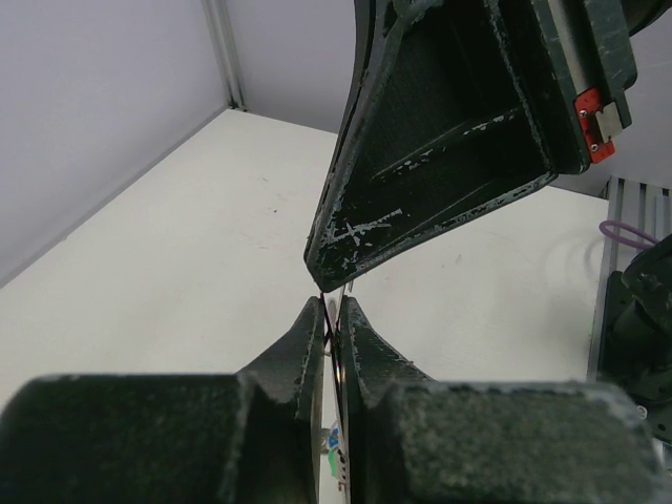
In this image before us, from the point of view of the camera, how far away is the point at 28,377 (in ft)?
1.504

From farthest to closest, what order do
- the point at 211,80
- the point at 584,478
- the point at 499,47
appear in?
the point at 211,80, the point at 499,47, the point at 584,478

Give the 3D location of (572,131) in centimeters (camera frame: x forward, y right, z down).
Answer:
(11.2, 6.5, -3.4)

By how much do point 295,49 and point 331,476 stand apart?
0.686m

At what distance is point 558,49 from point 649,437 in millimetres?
105

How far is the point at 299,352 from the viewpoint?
0.093 metres

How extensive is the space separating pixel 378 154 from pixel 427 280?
16.23 inches

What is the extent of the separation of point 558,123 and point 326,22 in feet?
2.211

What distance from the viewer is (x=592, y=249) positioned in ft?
1.780

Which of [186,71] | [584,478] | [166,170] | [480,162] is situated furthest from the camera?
[186,71]

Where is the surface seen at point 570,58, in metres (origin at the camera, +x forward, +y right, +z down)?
(0.107, 0.062, -0.052)

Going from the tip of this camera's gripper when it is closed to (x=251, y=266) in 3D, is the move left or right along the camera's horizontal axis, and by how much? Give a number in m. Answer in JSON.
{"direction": "left", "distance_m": 0.114}

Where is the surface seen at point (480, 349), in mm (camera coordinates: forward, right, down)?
(457, 160, 103)

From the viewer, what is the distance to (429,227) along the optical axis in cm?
13.5

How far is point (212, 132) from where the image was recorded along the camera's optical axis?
77.2cm

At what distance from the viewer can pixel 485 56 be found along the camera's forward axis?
116mm

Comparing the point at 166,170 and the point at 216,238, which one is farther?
the point at 166,170

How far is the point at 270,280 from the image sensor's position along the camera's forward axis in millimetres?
534

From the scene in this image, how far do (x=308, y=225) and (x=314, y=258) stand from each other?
1.527 feet

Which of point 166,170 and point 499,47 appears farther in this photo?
point 166,170

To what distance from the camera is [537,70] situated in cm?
11.0

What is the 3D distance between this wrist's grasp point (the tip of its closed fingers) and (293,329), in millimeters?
42

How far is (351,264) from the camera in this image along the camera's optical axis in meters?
0.136

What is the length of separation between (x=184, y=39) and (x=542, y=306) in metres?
0.724

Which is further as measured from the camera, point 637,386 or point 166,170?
point 166,170

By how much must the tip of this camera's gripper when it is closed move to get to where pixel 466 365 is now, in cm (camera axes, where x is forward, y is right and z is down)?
(29.5, 14.1, 10.1)

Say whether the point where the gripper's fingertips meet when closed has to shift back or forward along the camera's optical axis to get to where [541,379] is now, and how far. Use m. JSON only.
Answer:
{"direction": "forward", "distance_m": 0.280}
